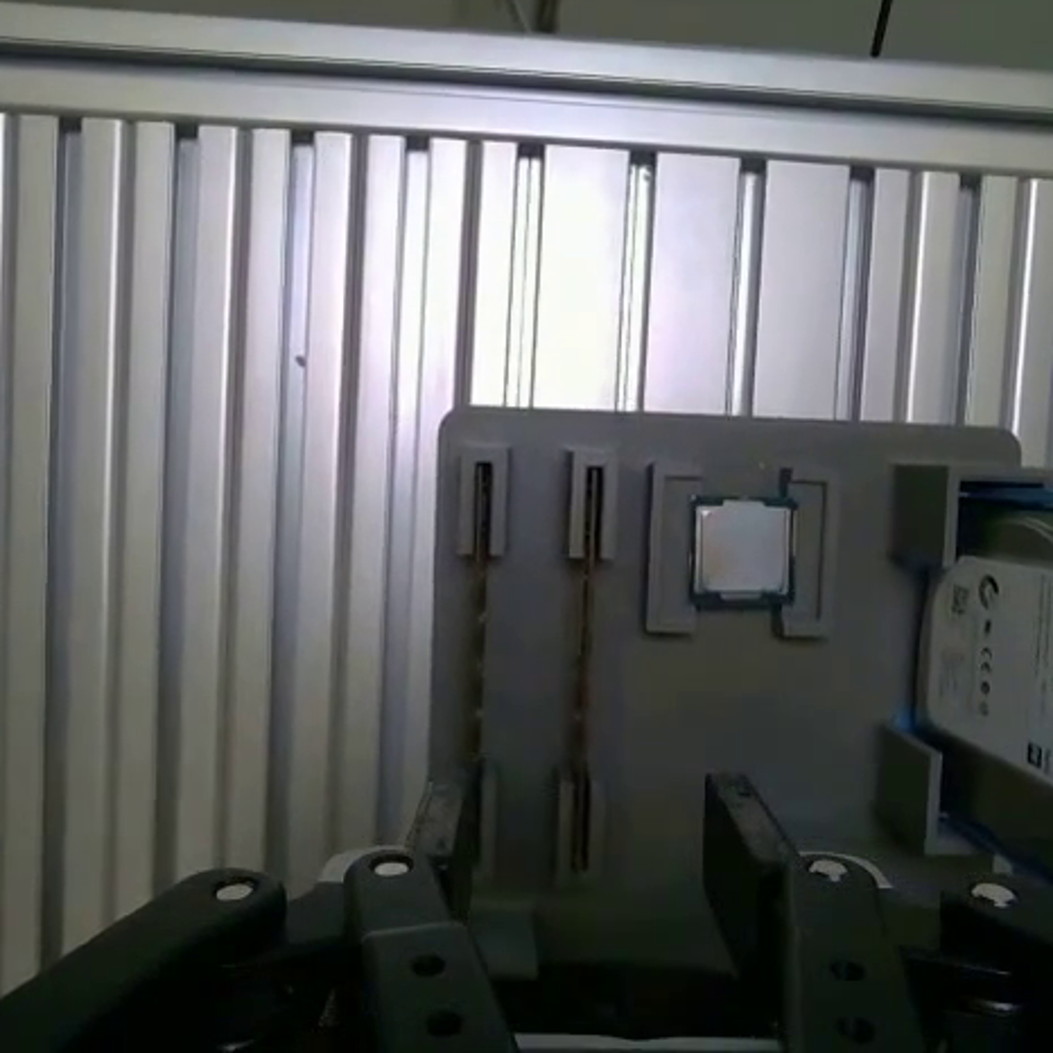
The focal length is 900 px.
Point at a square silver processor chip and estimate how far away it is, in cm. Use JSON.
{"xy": [742, 538], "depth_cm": 30.1}
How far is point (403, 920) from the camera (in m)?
0.095
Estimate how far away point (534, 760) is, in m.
0.314
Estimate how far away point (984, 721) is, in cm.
27.3
